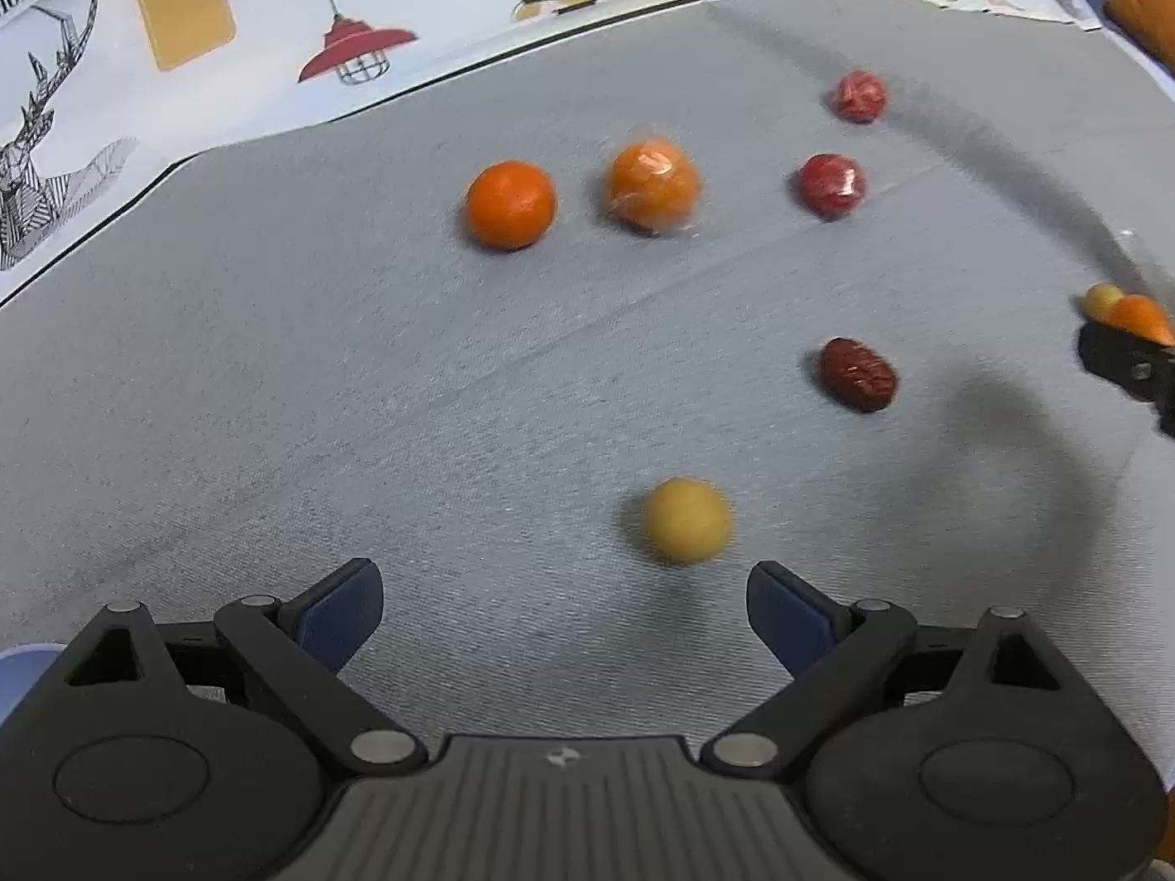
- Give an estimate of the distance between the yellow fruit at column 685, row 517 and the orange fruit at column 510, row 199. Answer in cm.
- Approx. 14.2 centimetres
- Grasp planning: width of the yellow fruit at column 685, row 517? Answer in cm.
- Approx. 2.8 centimetres
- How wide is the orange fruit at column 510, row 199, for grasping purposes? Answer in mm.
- Approx. 37 millimetres
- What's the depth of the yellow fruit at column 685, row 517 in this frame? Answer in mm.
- Approx. 178 millimetres
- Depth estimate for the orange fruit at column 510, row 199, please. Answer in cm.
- Approx. 23.5 centimetres
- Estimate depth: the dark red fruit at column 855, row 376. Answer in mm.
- Approx. 207 millimetres
